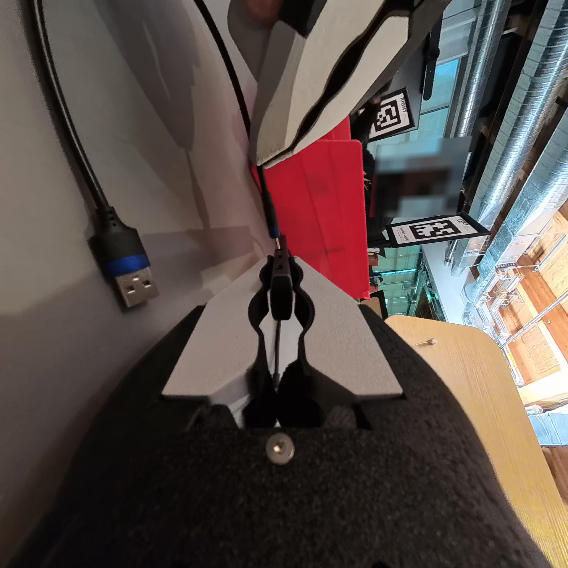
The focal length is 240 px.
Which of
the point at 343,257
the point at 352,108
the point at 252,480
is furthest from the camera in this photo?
the point at 343,257

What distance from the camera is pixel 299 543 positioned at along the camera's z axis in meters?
0.038

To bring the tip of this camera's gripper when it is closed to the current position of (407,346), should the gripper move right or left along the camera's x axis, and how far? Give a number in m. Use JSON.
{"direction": "right", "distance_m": 0.041}

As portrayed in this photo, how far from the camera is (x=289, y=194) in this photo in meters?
0.245

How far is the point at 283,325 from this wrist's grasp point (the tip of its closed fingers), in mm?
137

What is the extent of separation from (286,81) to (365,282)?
1.003ft

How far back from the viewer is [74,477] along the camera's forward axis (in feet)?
0.161

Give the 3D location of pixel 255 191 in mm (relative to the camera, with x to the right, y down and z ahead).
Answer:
(-29, -93, 239)

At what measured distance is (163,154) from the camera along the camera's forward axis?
12.2 cm

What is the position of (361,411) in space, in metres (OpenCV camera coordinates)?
(0.020, 0.033, 0.061)

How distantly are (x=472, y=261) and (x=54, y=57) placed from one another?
6.057m

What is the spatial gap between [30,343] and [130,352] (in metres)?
0.031

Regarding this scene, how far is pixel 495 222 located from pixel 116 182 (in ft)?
18.761

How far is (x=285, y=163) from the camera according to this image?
215 millimetres

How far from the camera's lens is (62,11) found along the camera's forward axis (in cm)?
8.3

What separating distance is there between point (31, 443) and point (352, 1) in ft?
0.557

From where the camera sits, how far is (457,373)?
38.1 cm

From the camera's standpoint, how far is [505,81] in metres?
3.666

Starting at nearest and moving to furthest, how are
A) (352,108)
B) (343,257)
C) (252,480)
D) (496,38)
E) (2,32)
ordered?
(252,480) → (2,32) → (352,108) → (343,257) → (496,38)

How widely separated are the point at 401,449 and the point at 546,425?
4308mm

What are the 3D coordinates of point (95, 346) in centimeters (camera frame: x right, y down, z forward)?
(-6.4, 2.1, 8.0)

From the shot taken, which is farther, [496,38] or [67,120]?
[496,38]

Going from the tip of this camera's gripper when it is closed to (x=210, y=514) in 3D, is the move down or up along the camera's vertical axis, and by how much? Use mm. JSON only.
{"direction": "down", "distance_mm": 55}

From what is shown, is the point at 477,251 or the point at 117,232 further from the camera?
the point at 477,251

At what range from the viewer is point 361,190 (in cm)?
22.7

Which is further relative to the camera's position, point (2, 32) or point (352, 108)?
point (352, 108)

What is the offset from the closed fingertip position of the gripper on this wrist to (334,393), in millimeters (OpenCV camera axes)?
(15, 45, -86)
